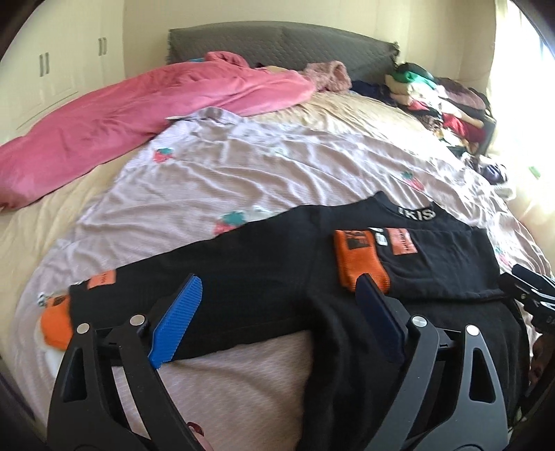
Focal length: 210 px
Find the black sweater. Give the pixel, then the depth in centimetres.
(x=271, y=278), 21 centimeters
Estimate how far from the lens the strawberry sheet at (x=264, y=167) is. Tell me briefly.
The depth of the strawberry sheet at (x=264, y=167) is 39 centimeters.
